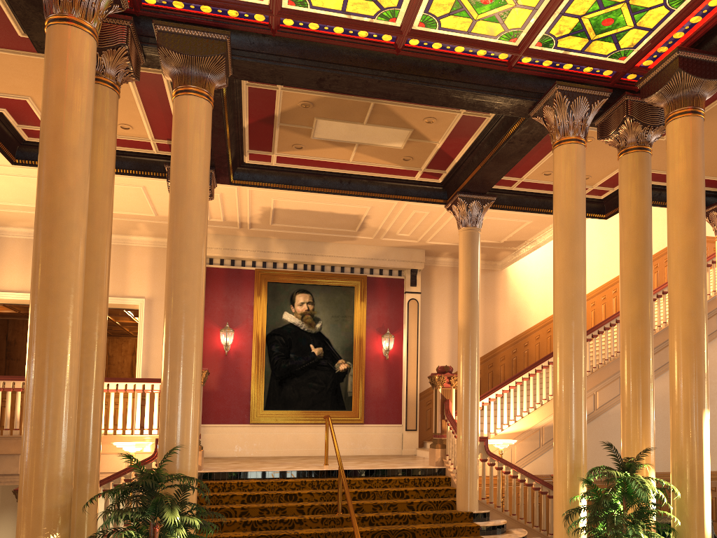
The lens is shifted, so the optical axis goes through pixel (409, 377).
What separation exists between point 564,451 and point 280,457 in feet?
26.1

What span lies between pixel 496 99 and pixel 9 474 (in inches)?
336

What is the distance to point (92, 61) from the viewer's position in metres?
4.76

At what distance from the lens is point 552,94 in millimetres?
6518

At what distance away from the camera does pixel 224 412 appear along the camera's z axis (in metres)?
13.3

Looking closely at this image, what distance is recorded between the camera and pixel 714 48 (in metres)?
6.06

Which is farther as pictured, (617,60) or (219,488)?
(219,488)

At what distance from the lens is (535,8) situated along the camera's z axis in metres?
5.69

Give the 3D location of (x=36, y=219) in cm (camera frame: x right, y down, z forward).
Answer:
(-277, -118, 454)

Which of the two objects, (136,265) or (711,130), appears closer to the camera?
(711,130)

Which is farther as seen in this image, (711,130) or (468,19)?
(711,130)

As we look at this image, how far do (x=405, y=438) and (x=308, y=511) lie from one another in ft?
17.6

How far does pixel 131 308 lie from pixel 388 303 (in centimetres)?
577

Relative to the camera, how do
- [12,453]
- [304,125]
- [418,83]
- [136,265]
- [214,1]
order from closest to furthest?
[214,1] → [418,83] → [304,125] → [12,453] → [136,265]

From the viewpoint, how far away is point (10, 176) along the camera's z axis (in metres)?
10.0

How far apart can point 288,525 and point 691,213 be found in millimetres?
6346

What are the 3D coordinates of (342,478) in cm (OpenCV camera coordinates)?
(-90, 145, 871)

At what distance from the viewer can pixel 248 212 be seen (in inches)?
459

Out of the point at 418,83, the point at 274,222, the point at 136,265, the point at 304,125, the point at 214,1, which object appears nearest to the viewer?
the point at 214,1

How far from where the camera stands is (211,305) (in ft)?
43.9

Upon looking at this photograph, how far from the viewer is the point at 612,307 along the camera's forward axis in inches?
633

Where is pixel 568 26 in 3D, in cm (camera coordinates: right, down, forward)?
(154, -343, 595)

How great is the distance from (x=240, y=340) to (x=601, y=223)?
32.1 ft
